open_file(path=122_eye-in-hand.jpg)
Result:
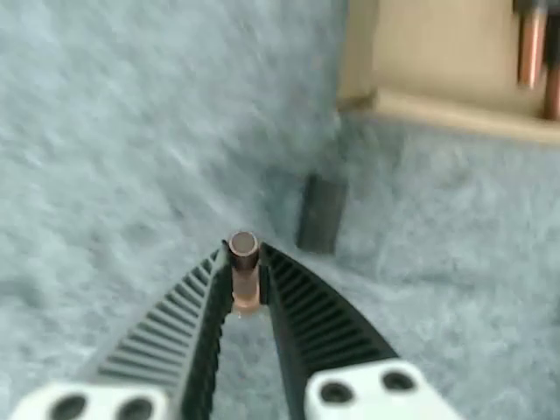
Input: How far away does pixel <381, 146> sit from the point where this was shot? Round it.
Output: 19 centimeters, roughly.
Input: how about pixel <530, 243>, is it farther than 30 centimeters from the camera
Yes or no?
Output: No.
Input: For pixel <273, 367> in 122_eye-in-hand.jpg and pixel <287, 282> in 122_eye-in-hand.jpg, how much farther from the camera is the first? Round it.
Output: Depth difference is 8 centimeters.
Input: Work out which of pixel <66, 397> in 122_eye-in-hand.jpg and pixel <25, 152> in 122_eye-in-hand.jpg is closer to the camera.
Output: Pixel <66, 397> in 122_eye-in-hand.jpg is closer.
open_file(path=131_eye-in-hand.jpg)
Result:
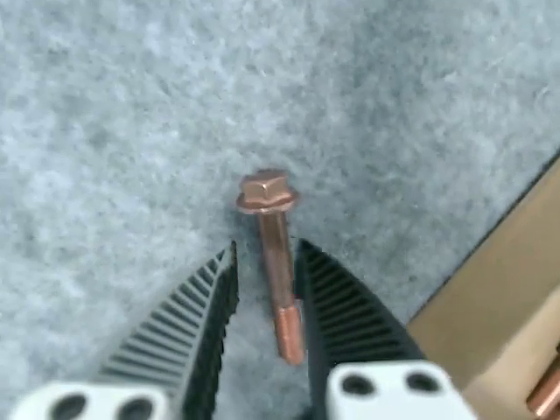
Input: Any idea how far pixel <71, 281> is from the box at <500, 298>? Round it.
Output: About 15 centimeters.
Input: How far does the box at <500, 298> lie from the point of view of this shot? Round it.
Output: About 14 centimeters.
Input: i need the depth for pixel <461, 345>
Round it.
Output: Estimated at 14 centimeters.
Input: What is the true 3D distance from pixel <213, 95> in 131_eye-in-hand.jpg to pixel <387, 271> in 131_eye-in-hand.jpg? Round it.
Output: approx 9 centimeters
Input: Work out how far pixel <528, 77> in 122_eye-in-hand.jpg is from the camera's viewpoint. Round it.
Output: 19 centimeters, roughly.
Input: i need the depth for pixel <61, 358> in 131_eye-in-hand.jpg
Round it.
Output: It's roughly 14 centimeters from the lens.
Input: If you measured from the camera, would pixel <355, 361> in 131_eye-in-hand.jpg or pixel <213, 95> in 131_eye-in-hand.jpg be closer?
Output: The nearer one is pixel <355, 361> in 131_eye-in-hand.jpg.
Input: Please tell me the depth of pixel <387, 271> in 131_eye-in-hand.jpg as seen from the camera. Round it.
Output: Roughly 16 centimeters.
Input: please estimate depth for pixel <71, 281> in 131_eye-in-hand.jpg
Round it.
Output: I'd say 13 centimeters.
